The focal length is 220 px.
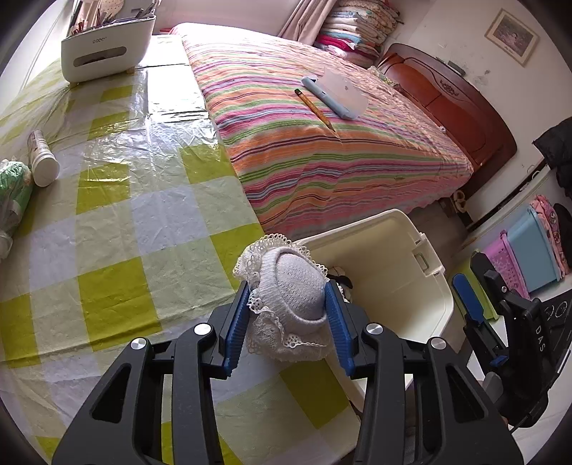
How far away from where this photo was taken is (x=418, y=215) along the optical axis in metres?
1.290

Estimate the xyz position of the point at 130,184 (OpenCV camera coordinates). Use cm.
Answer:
(-14.0, -4.5, 15.8)

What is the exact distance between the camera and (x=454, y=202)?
58.28 inches

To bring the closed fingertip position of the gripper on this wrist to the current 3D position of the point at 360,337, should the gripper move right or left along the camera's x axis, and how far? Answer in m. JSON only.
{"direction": "right", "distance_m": 0.029}

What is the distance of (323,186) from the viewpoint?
1.325ft

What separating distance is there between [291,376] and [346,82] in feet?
1.734

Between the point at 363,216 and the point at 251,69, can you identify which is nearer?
the point at 251,69

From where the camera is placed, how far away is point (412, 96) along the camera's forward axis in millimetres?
1574

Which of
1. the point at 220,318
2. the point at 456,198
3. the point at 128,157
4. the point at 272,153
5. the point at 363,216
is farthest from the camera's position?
the point at 456,198

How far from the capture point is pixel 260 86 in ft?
1.153

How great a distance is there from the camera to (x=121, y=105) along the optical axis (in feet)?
0.676

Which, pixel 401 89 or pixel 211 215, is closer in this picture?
pixel 211 215

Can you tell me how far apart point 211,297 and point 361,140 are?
392 mm

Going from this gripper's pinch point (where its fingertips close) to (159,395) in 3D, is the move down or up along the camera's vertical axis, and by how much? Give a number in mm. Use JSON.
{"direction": "down", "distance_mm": 25}

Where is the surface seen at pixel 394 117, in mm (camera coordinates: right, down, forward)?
(393, -433, 659)

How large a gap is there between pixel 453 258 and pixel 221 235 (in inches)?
62.10

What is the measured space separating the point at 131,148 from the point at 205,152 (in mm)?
85

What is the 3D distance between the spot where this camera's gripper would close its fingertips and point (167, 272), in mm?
84

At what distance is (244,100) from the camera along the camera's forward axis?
0.316 metres

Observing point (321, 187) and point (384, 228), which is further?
point (321, 187)

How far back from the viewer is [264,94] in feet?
1.100

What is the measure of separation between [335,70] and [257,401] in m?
1.125

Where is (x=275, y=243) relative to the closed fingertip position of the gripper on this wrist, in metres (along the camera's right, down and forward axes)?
(-0.007, -0.030, 0.003)

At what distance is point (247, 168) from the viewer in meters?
0.267

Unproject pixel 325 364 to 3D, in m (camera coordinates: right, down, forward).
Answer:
(0.028, 0.095, 0.141)

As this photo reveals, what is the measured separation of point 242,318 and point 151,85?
39.0 centimetres

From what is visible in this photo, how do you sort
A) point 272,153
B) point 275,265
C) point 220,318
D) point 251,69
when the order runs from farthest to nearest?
point 251,69, point 272,153, point 275,265, point 220,318
